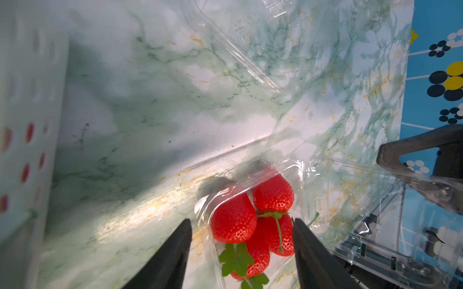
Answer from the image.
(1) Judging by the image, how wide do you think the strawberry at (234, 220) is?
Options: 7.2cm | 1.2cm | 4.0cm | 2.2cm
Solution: 4.0cm
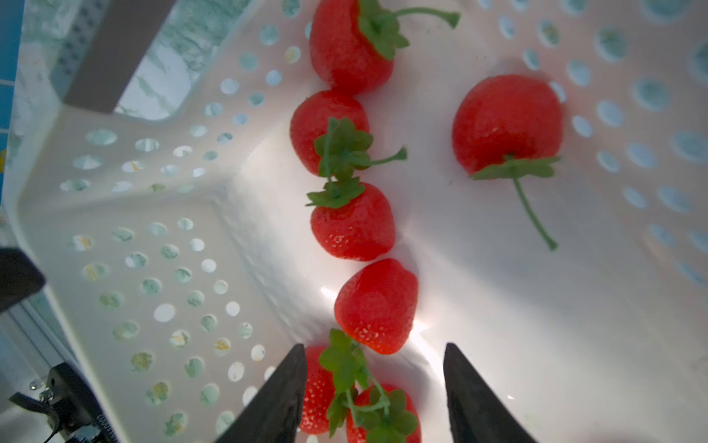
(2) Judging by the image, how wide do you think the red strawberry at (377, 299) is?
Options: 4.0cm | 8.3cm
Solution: 4.0cm
